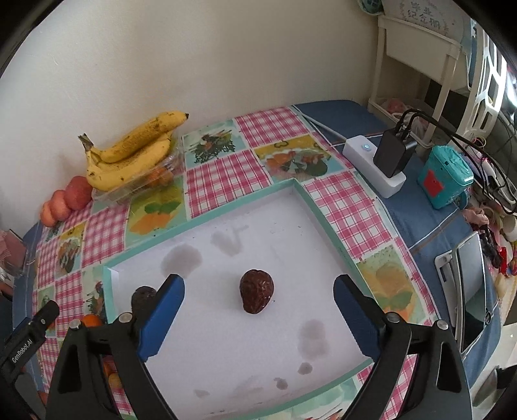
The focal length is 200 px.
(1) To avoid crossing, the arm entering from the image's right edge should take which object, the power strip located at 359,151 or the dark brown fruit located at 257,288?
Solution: the power strip
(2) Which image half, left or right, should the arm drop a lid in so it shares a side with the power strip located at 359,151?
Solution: right
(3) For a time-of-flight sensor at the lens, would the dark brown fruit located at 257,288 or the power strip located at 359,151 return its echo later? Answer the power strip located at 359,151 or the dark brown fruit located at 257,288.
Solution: the power strip
